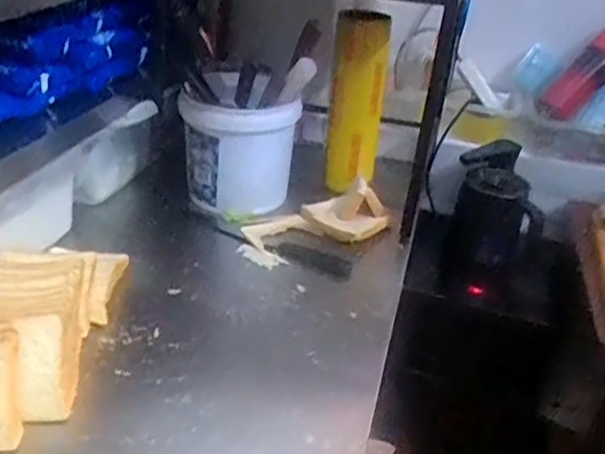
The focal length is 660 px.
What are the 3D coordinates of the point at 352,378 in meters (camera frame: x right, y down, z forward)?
(0.057, 0.173, 0.757)

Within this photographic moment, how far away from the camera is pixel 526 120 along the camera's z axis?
1277mm

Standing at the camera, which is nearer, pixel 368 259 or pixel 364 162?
pixel 368 259

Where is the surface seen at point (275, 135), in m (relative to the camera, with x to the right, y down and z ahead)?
(-0.043, -0.146, 1.059)

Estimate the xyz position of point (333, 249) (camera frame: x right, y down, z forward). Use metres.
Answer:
(0.048, 0.035, 1.023)

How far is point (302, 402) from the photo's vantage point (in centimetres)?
73.7

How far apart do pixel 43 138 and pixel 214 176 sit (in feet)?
0.85

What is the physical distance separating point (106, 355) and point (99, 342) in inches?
1.05

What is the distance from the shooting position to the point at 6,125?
87.2cm

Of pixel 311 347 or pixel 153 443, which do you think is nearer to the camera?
pixel 153 443

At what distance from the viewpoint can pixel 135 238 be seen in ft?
3.75

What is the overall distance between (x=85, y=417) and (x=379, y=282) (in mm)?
449

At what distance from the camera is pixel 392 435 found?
1305 mm

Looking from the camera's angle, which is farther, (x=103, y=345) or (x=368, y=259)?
(x=368, y=259)

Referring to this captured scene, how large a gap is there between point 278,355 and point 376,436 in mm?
579

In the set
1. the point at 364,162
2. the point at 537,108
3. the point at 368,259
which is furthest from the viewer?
the point at 537,108

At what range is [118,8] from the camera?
1.04 m

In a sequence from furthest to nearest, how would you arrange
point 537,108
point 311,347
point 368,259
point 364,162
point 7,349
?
point 537,108
point 364,162
point 368,259
point 311,347
point 7,349

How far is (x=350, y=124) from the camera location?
1103 millimetres

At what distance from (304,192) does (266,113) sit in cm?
42.0

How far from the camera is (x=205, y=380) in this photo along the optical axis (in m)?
0.76

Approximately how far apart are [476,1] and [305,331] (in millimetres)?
805

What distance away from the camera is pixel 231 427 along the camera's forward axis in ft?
2.30
